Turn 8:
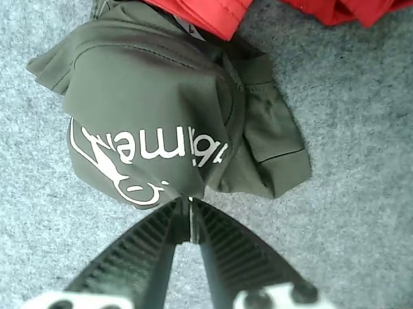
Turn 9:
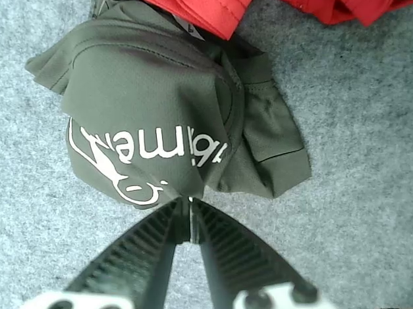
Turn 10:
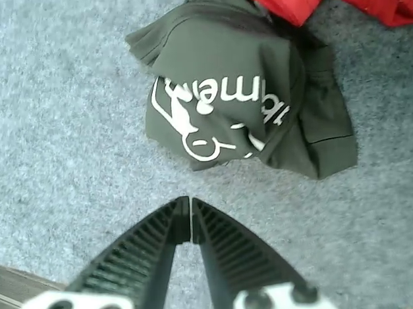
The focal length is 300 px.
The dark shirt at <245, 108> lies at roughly 158mm from the camera.
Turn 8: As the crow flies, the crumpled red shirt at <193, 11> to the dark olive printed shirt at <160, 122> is 62mm.
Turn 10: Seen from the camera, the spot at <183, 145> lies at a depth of 218mm.
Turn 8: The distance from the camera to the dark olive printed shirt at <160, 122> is 128mm.
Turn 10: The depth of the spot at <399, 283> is 236mm.
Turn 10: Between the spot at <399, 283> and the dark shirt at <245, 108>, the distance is 200mm.
